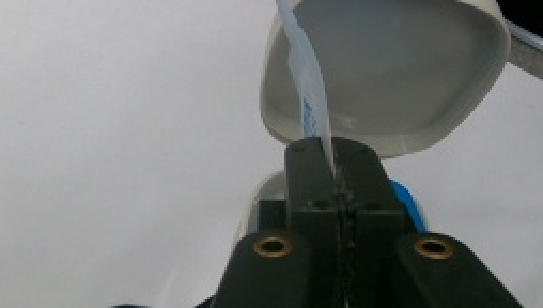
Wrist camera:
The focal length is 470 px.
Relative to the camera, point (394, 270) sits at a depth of 7.8 centimeters.
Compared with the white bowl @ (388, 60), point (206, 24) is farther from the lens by 20.3 centimeters.
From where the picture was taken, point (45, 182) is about 27.0 centimeters away.
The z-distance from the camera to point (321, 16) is 13.9 centimeters.
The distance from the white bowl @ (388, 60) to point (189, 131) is 17.7 centimeters.
